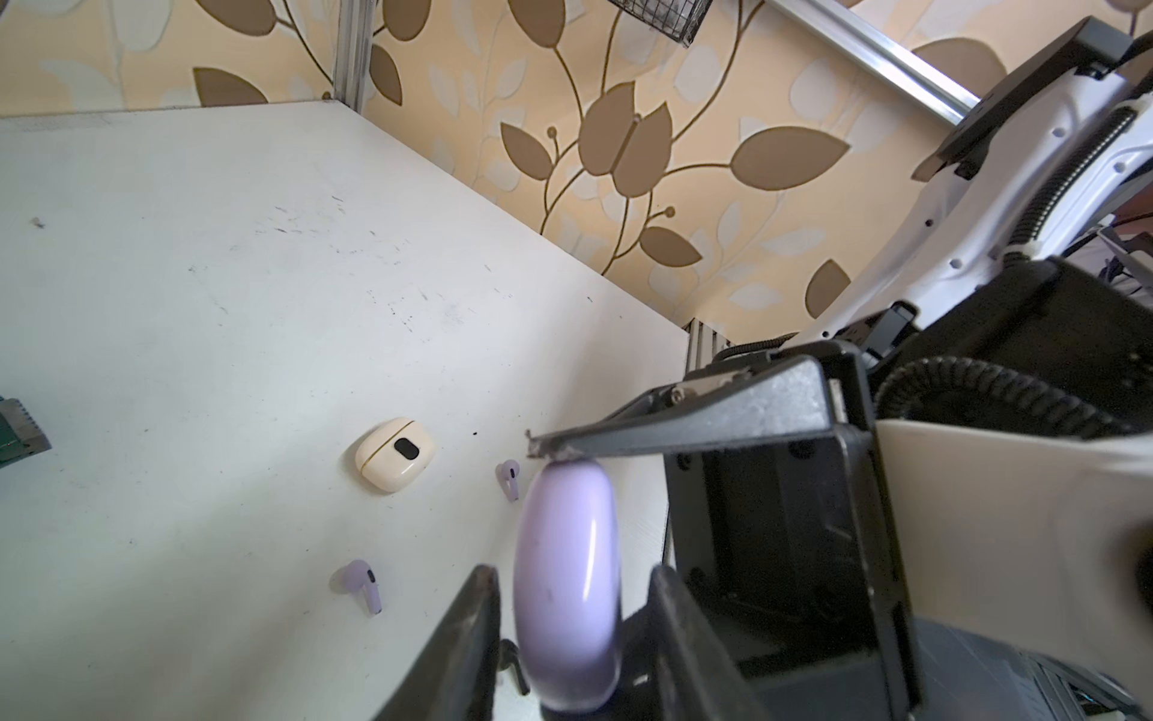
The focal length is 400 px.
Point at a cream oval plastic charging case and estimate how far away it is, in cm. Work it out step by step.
Pixel: (398, 449)
Opposite edges: (373, 431), (416, 475)
Span in the image = √((416 - 373)² + (475 - 431)²) = 62 px
True span ≈ 4.4 cm
Distance from the camera = focal length · true span / span in the image = 400 · 4.4 / 62 = 28.4 cm
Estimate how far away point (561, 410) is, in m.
0.425
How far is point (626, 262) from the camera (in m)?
0.722
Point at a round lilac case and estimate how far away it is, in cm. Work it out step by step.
Pixel: (566, 574)
Opposite edges: (514, 587), (620, 585)
Span in the image = √((620 - 514)² + (587 - 585)²) = 106 px
True span ≈ 2.1 cm
Distance from the camera = focal length · true span / span in the image = 400 · 2.1 / 106 = 7.9 cm
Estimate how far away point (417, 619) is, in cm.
25.0
